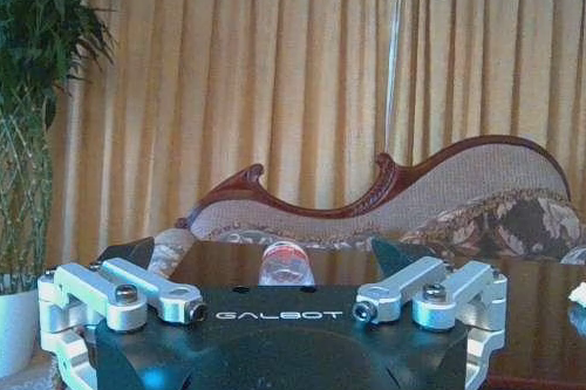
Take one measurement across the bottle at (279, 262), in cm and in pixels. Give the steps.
Real size ≈ 5.8 cm
Edge pixels: (261, 262), (308, 262)
Size in the image = 308 - 261 = 47 px
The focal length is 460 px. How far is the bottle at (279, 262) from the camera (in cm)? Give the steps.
Depth = focal length * real size / size in the image = 460 * 5.8 / 47 = 56.8 cm
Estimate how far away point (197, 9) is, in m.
2.577
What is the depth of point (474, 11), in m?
2.552
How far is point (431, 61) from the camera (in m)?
2.548
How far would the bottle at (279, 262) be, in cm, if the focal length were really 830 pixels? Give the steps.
Depth = focal length * real size / size in the image = 830 * 5.8 / 47 = 102.4 cm
